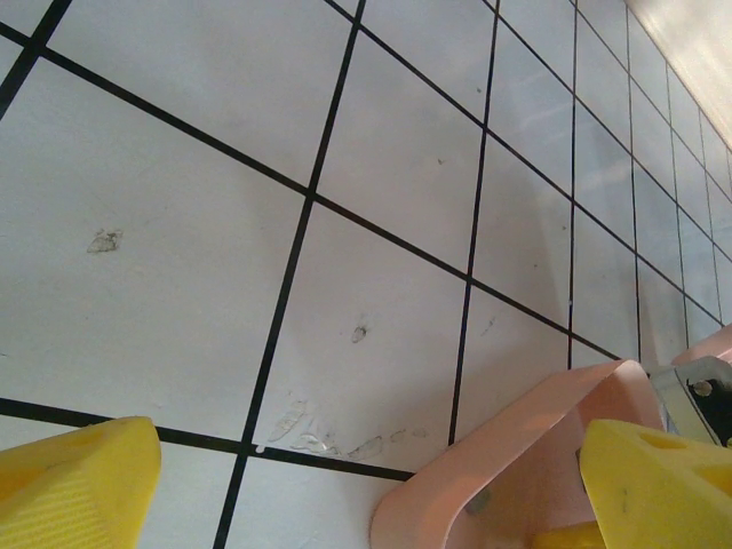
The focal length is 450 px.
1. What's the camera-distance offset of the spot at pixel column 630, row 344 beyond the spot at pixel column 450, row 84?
7.9 centimetres
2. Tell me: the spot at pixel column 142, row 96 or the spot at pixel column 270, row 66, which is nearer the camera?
the spot at pixel column 142, row 96
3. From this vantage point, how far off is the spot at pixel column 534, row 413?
21.3 centimetres
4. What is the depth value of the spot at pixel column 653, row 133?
46.0 centimetres
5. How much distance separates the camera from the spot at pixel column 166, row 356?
14.2 centimetres
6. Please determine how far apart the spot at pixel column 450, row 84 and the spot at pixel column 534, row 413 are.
18.6 centimetres
